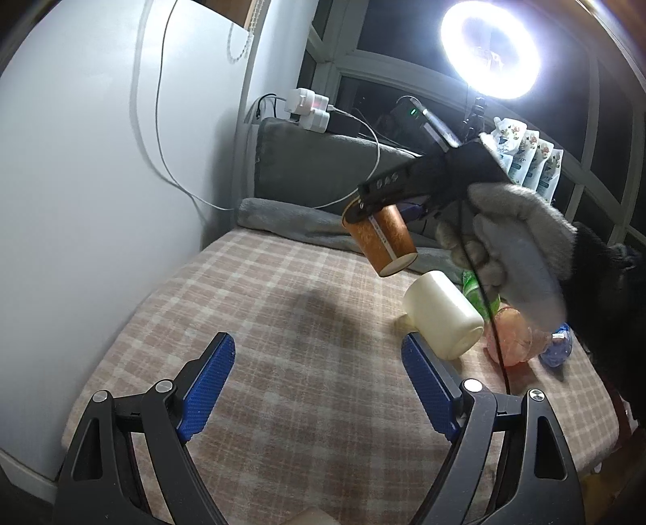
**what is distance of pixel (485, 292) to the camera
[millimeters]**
172 millimeters

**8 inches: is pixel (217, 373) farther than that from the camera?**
no

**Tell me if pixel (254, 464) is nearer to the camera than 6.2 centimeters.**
no

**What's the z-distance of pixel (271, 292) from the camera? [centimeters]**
31.4 centimeters

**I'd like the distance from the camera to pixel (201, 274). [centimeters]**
31.6 centimeters

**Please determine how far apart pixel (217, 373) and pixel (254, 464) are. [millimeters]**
110 millimeters

